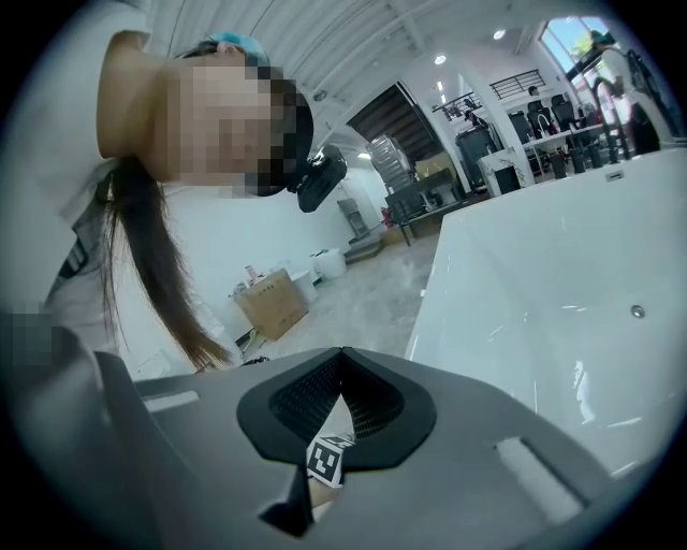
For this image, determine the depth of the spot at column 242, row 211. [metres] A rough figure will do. About 2.3 m.
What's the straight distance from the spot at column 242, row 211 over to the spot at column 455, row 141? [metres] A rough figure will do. About 3.7 m, straight-line.
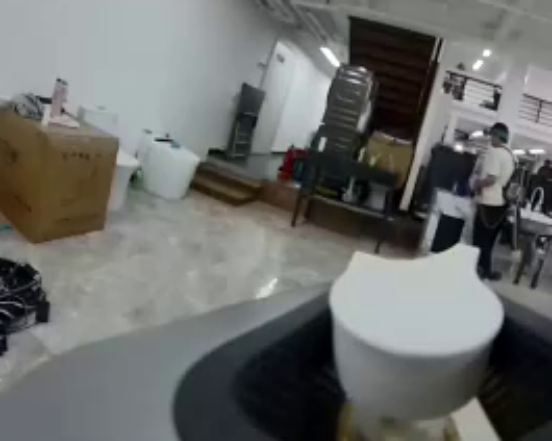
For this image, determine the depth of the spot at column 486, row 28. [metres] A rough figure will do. About 2.5 m.
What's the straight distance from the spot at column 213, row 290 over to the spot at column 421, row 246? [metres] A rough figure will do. About 2.2 m, straight-line.
